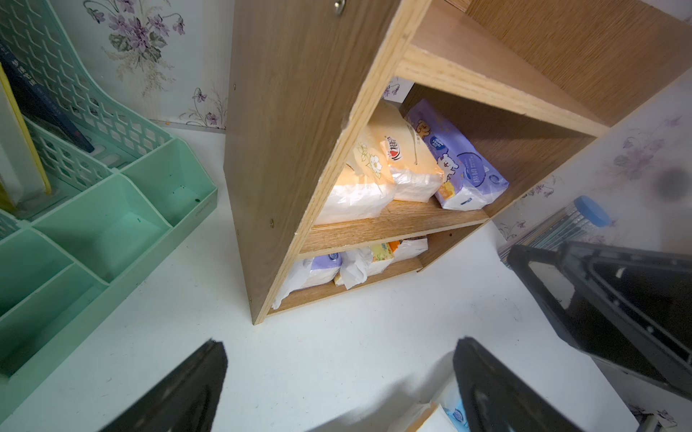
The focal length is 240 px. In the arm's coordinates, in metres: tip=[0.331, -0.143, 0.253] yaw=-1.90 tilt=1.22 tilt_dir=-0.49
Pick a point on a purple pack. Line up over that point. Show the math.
Purple pack: at (474, 183)
Where the gripper would land: (251, 408)
Offset right in the image ≈ 0.198 m
Offset up in the image ≈ 0.206 m
Image right, in the arm's axes = (cos(yaw), sin(yaw)) = (cos(-1.90), sin(-1.90)) = (-0.323, -0.946)
Image up, in the arm's axes = (-sin(yaw), cos(yaw)) = (0.946, -0.323)
Move = offset right × image right + offset up × image up = 0.198 × (-0.323, -0.946) + 0.206 × (0.946, -0.323) = (0.131, -0.254) m
New position = tip + move = (0.331, -0.143) + (0.131, -0.254) = (0.462, -0.397) m
Distance to move = √(0.131² + (-0.254)²) = 0.286 m
Lined up before moving (within 0.02 m)? 0.286 ≥ 0.02, so no
